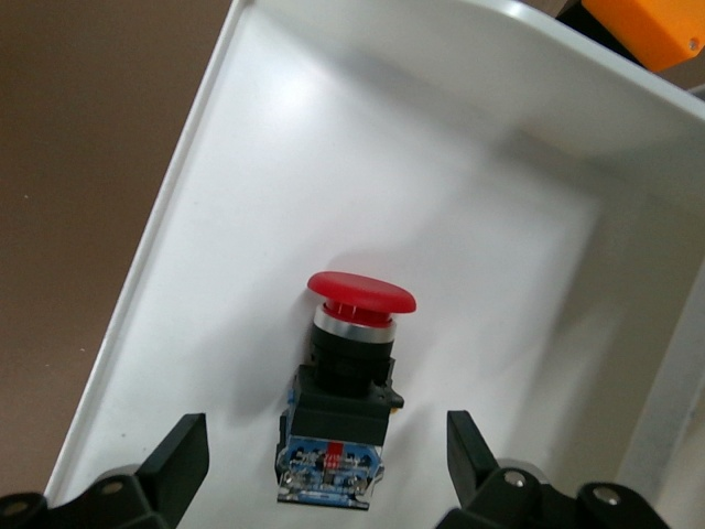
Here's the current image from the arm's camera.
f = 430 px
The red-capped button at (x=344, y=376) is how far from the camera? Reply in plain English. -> The distance between the camera and the red-capped button at (x=344, y=376) comes out to 14.2 centimeters.
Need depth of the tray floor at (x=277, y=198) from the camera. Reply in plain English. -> The tray floor at (x=277, y=198) sits 15.7 centimeters from the camera.
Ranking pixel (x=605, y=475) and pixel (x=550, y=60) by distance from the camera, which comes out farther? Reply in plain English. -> Comparing pixel (x=550, y=60) and pixel (x=605, y=475), the more distant object is pixel (x=605, y=475).
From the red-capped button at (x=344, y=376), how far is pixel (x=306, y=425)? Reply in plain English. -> Measured in 3D, the distance from the red-capped button at (x=344, y=376) to pixel (x=306, y=425) is 2.0 centimeters.
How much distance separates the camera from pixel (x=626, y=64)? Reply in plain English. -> Along the camera's viewing axis, pixel (x=626, y=64) is 11.6 centimeters out.
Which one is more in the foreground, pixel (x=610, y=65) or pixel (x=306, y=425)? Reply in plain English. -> Between pixel (x=610, y=65) and pixel (x=306, y=425), the lens is nearest to pixel (x=610, y=65).
